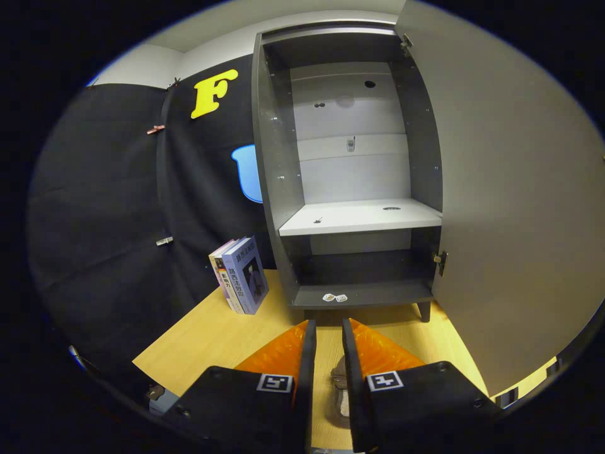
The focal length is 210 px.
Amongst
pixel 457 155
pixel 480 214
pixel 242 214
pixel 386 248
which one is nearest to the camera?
pixel 480 214

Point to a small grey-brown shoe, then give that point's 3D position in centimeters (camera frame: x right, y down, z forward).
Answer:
(340,388), at (6.1, 36.4, 28.2)

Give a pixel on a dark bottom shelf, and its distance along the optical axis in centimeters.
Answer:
[360, 293], 44.0 centimeters

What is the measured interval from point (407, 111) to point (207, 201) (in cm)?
82.6

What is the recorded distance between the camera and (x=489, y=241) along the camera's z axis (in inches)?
7.39

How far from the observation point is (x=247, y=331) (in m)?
0.511

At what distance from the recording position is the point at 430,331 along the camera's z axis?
1.233 feet

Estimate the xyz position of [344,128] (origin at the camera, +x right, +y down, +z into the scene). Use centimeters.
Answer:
(12.0, -35.5, 56.8)

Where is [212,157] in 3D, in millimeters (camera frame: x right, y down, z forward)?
(-389, -338, 777)

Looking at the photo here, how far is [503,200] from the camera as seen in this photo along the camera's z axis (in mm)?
153

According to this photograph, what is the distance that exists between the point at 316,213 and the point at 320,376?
445mm

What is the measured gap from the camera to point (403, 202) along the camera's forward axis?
0.526m

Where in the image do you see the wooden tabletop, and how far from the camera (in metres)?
(203,347), 0.445 metres

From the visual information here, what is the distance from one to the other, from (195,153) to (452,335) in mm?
1153

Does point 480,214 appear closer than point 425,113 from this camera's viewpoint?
Yes

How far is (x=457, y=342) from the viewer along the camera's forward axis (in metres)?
0.305

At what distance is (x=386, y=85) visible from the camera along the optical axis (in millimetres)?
485

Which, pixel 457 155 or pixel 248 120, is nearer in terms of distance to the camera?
pixel 457 155

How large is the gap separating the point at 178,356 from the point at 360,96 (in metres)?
1.058

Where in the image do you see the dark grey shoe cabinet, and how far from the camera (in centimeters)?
(277, 189), 43.6 centimeters

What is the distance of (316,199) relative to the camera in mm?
658
